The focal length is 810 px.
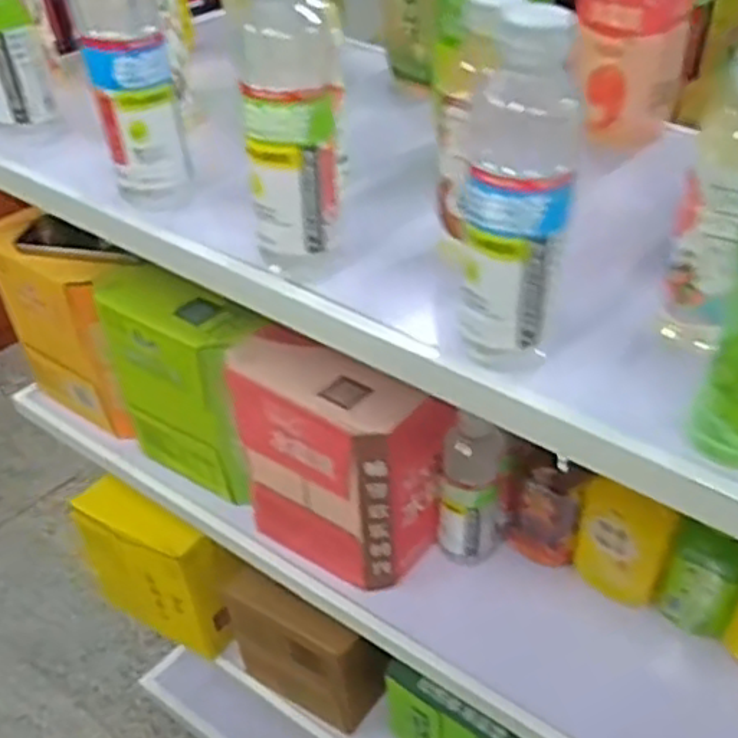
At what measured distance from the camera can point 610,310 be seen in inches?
36.70

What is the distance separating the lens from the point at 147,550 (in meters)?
1.119

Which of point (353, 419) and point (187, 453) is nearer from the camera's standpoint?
point (353, 419)

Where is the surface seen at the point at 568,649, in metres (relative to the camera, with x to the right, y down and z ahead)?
(0.235, 0.331, 0.892)

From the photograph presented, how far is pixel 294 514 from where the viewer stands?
2.873 feet

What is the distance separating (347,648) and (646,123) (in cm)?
69.3

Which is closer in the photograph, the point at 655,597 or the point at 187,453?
the point at 655,597

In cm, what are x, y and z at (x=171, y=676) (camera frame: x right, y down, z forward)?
(-39.7, 63.1, 159.1)

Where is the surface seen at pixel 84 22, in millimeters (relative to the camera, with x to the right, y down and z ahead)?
(-206, -245, 681)

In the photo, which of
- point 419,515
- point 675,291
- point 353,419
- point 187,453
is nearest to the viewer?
point 675,291

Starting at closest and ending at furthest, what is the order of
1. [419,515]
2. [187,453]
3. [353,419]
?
[353,419] < [419,515] < [187,453]

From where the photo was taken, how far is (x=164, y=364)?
0.904 meters

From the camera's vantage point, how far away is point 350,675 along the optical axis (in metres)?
1.021

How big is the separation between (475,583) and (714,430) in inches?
21.51

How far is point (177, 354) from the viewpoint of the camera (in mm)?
887

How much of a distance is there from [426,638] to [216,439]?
357 millimetres

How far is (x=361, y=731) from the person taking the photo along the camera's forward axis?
43.32 inches

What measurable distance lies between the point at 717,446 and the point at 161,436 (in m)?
0.695

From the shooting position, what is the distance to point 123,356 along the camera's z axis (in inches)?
37.31

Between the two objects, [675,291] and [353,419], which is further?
[353,419]

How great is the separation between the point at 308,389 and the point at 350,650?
40.2 centimetres

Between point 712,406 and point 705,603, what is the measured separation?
1.287 feet

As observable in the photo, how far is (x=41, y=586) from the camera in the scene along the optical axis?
191.8 cm
